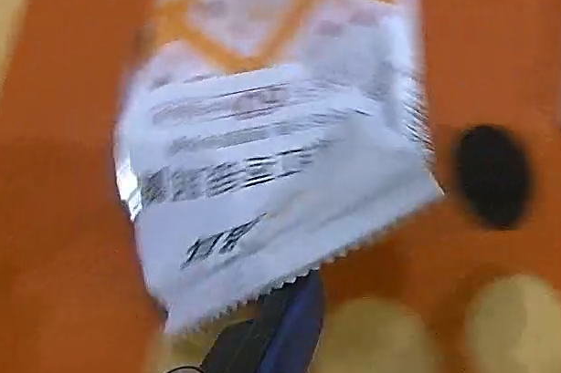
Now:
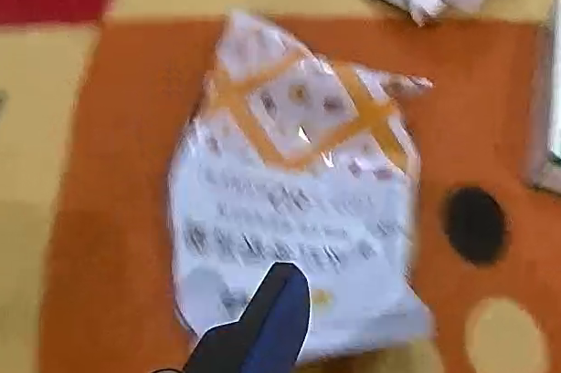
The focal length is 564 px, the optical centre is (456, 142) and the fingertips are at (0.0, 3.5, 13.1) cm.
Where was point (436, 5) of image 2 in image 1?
out of view
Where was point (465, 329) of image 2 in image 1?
[470, 307]
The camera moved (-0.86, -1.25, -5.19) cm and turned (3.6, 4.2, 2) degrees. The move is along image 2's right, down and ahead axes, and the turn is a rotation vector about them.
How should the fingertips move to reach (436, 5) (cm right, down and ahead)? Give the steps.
Match in image 1: out of view, so can't triangulate
Depth by eye ≈ 25.1 cm
Right of the camera ≈ -0.9 cm
Down from the camera ≈ -6.3 cm
Offset = (right, down, depth) − fingertips = (-0.9, -6.3, 25.1) − (0.0, 3.5, 13.1) = (-0.9, -9.8, 12.0) cm
If I closed now, would that point be between the fingertips? no
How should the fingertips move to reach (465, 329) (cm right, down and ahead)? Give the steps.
Match in image 1: (470, 307)
Lens distortion: small
Without the rotation = (470, 307) rotated by (-3.6, -4.2, -2) degrees = (435, 346)
Disparity in x = 435 − 465 = -30 px
Pixels from centre = 435 − 456 = -21 px
Depth = (focal length × move right − pixels from centre × move ahead) / disparity = (564 × (-0.86) − (-21) × (-5.19)) / (-30) = (-485.04 − 108.99) / (-30) = -594.03 / (-30) = 19.8 cm
Right of the camera ≈ 0.3 cm
Down from the camera ≈ 6.9 cm
Offset = (right, down, depth) − fingertips = (0.3, 6.9, 19.8) − (0.0, 3.5, 13.1) = (0.3, 3.4, 6.7) cm
If I closed now, would that point be between the fingertips? no
